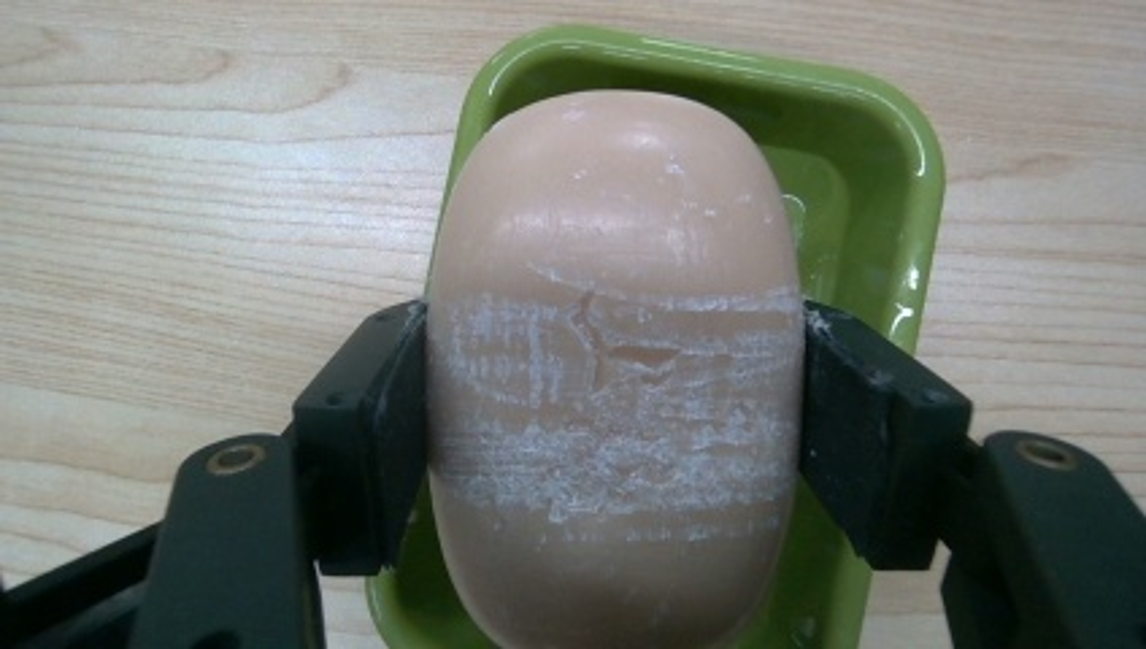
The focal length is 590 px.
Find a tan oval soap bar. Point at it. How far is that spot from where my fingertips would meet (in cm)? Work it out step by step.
Where the fingertips would meet: pixel (617, 369), depth ≈ 11.2 cm
Tan oval soap bar: pixel (614, 296), depth ≈ 6.8 cm
Forward = object depth − fingertip depth = 6.8 − 11.2 = -4.4 cm
Right of the fingertips ≈ -0.4 cm
Down from the fingertips ≈ -1.2 cm
Total distance = √(forward² + right² + down²) = √((-4.4)² + (-0.4)² + (-1.2)²) = 4.6 cm
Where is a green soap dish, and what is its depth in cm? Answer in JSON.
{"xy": [841, 133], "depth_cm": 11.1}
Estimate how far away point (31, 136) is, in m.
0.159
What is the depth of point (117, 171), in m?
0.156
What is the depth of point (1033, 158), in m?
0.138
